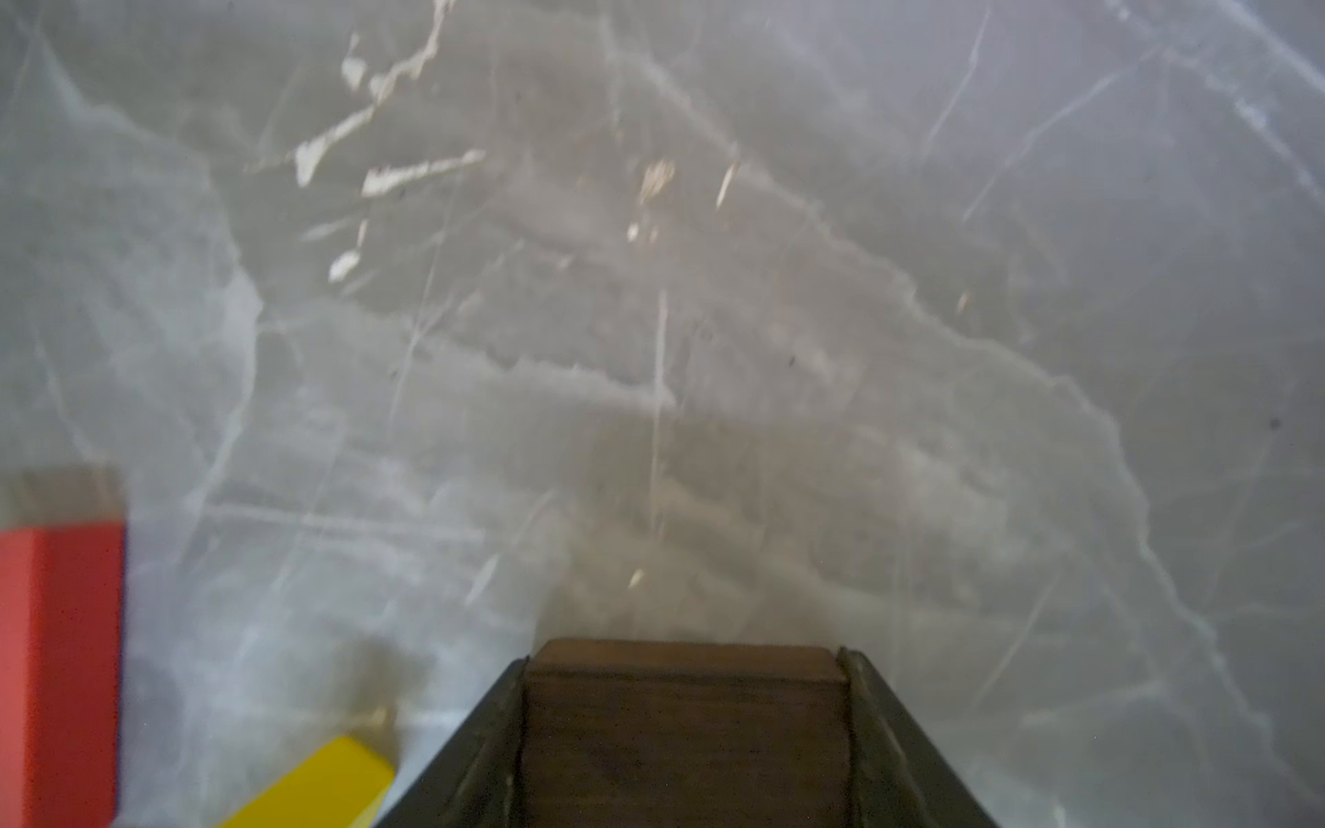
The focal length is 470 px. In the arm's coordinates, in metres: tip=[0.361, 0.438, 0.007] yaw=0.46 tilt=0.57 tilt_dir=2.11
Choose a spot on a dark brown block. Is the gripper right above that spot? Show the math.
Dark brown block: at (684, 731)
Spot straight below the gripper: (678, 682)
Gap right in the picture: about 0.002 m
Gap up in the picture: about 0.001 m
Picture right, in the arm's axes = (cos(yaw), sin(yaw)) = (cos(0.46), sin(0.46)) = (0.896, 0.444)
Picture up, in the arm's axes = (-sin(yaw), cos(yaw)) = (-0.444, 0.896)
Move = gap right * picture right + gap up * picture up = 0.002 * (0.896, 0.444) + 0.001 * (-0.444, 0.896) = (0.001, 0.002) m
Goal = tip + move = (0.361, 0.438) + (0.001, 0.002) = (0.362, 0.440) m
Distance to move = sqrt(0.001^2 + 0.002^2) = 0.002 m
Lined up (within 0.02 m)? 0.002 < 0.02, so yes
